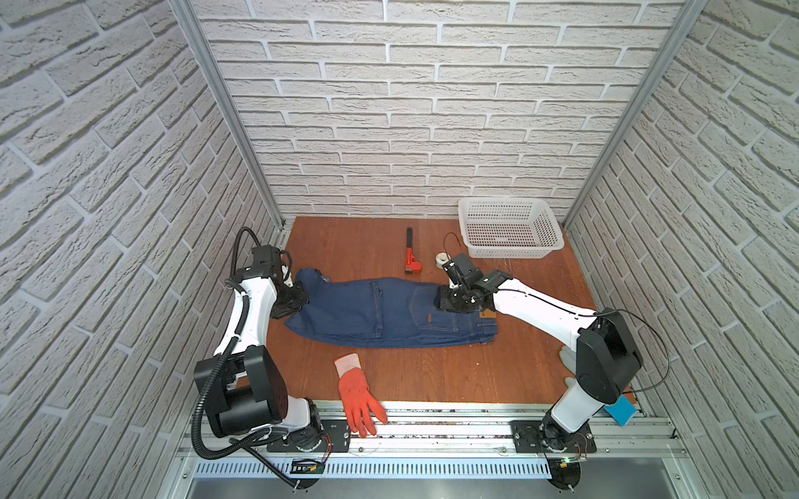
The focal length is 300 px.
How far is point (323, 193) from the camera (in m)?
1.17
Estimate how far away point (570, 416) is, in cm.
61.7
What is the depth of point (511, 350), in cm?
90.6
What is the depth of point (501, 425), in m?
0.79
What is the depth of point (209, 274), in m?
0.83
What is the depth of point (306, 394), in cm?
82.8
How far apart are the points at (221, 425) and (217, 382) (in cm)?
6.4
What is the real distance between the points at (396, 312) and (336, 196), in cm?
52.4
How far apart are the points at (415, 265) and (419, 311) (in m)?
0.19
